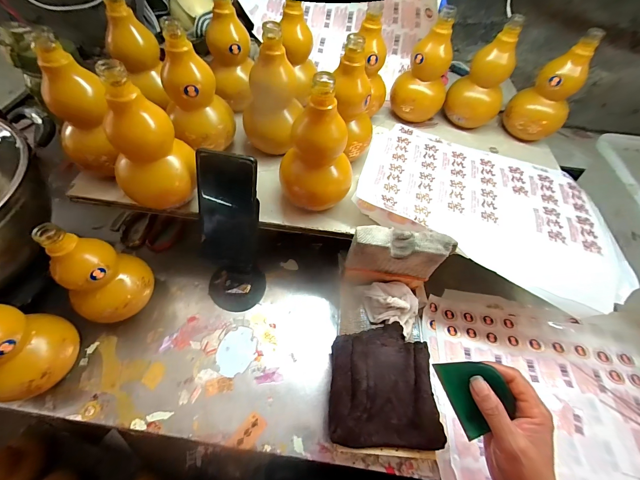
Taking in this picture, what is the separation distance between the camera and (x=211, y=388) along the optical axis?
1.285 ft

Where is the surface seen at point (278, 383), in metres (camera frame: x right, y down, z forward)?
(-0.059, 0.202, 0.400)

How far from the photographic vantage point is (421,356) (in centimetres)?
40.0

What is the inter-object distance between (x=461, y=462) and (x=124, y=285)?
512mm

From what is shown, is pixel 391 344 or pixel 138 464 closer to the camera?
pixel 391 344

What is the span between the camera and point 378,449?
33.7cm

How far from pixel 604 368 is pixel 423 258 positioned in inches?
14.83

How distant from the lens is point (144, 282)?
1.385 ft

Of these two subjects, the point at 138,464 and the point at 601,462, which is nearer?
the point at 601,462

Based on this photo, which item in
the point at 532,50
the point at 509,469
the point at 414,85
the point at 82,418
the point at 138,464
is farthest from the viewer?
the point at 138,464

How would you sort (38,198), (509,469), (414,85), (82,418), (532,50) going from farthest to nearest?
(532,50) > (414,85) > (38,198) > (82,418) > (509,469)

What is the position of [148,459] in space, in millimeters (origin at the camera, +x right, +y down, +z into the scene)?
(-492, 630, 814)

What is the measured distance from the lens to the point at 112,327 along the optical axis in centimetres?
42.9

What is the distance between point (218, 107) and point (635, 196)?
27.90 inches

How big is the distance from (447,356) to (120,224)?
0.625 metres

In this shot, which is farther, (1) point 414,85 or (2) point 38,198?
(1) point 414,85

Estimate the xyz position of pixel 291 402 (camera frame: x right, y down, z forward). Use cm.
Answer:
(-4.0, 22.3, 38.9)

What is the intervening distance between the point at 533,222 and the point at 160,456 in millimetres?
1103

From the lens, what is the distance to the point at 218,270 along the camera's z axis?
0.491m

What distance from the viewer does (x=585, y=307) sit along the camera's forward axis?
403 mm

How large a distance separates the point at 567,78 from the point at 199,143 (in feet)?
2.001

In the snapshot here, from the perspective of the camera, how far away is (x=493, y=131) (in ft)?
1.851

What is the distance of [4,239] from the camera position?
1.115 feet
